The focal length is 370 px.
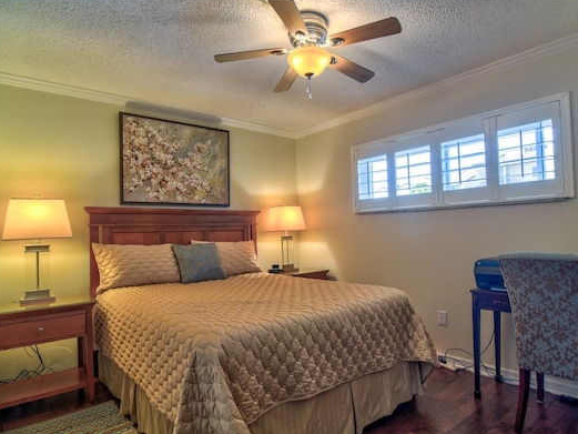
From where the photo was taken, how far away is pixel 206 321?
1.77m

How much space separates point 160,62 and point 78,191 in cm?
129

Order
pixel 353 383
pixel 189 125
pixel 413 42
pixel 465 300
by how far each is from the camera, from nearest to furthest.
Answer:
pixel 353 383 → pixel 413 42 → pixel 465 300 → pixel 189 125

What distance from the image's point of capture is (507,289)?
6.45 feet

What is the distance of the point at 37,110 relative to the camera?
3.00 m

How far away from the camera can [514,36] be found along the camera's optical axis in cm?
231

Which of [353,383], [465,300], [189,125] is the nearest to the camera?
[353,383]

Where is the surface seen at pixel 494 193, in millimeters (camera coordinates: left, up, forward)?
(-1564, 177, 2695)

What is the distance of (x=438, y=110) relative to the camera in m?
3.08

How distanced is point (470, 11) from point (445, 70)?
78cm

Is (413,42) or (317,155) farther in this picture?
(317,155)

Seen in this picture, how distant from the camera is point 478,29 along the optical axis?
223cm

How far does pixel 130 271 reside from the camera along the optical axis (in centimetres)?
285

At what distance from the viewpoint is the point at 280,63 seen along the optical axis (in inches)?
107

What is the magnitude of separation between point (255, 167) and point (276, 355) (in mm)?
2847

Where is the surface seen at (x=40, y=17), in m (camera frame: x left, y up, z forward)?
(1.38, 1.11, 2.15)

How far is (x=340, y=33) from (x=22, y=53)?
2.14 m

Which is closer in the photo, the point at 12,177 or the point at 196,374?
the point at 196,374

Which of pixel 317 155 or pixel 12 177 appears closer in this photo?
pixel 12 177

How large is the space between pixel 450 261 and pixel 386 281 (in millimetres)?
696

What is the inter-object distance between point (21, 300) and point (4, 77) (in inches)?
64.8

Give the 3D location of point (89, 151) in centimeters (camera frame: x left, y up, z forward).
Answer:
(168, 55, 321)

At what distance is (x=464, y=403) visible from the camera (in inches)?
89.8
